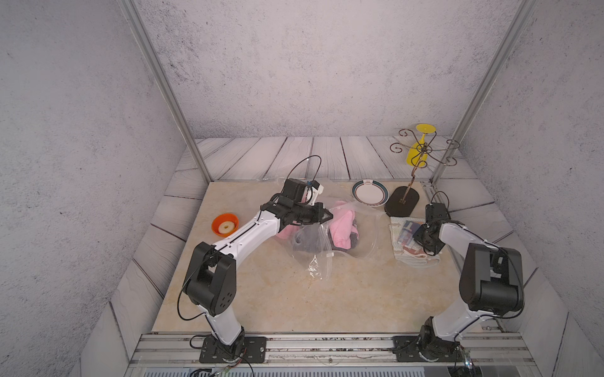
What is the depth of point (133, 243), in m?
0.73
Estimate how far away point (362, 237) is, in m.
1.00
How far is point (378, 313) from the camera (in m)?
0.82
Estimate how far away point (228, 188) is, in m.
1.23
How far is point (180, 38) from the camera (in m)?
0.79
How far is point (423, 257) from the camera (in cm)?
91.3
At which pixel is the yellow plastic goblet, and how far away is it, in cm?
(417, 155), 89.2 cm
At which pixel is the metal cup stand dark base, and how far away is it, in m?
(406, 198), 1.111 m
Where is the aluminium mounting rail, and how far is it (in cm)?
(510, 349), 75.6 cm
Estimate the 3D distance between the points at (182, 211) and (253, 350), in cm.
61.4
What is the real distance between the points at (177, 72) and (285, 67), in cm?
39.5
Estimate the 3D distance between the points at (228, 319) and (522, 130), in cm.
102.7
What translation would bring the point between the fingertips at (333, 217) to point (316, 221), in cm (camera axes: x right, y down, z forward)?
-6.4, 0.5, -8.6
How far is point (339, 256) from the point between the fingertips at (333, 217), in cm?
14.5
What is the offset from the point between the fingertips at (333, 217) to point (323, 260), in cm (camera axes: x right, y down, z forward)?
-3.8, 14.7, -1.4
